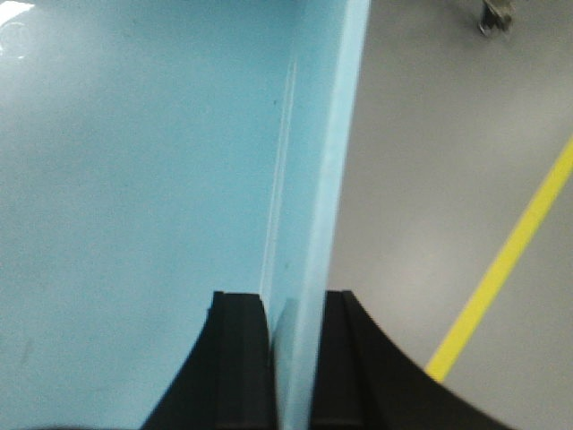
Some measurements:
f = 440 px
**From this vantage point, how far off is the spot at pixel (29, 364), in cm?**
18.5 cm or so.

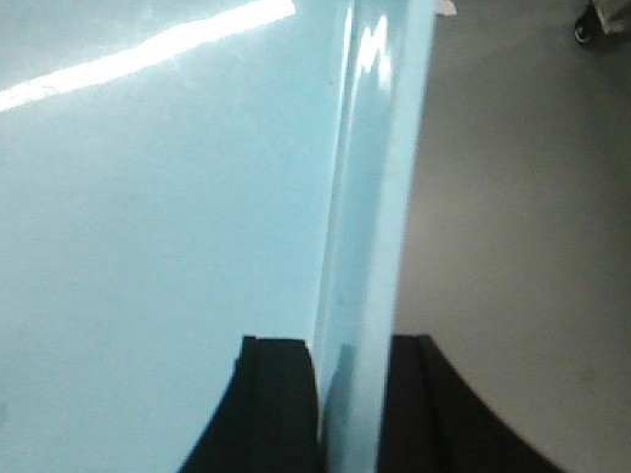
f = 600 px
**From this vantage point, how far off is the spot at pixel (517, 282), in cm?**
108.9 cm or so.

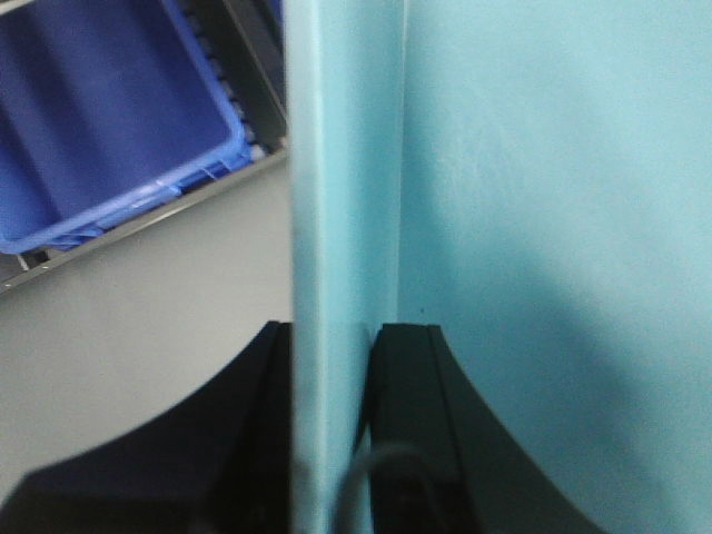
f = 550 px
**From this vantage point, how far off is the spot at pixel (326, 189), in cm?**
9.2 cm or so.

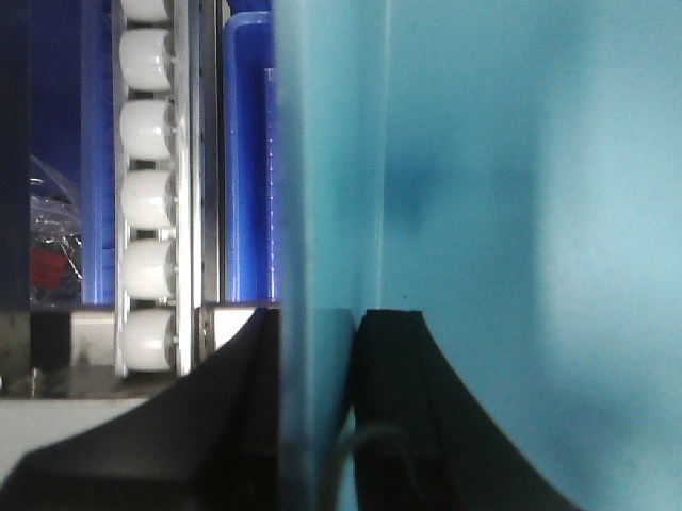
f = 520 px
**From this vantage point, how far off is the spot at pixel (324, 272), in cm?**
10.7 cm or so.

